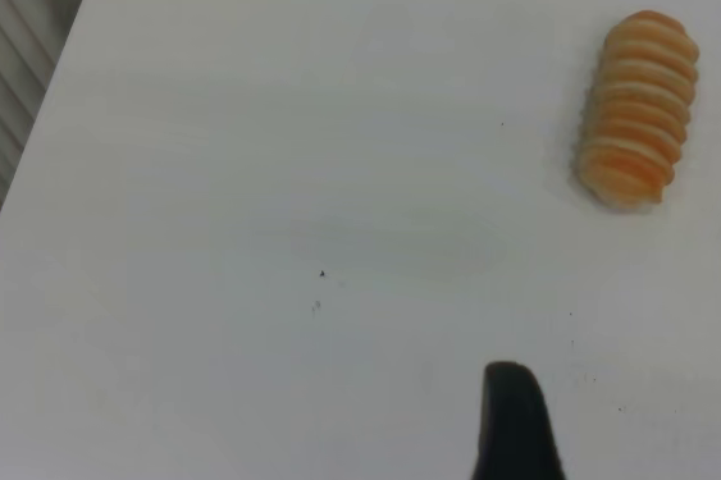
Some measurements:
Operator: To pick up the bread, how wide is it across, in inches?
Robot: 2.5
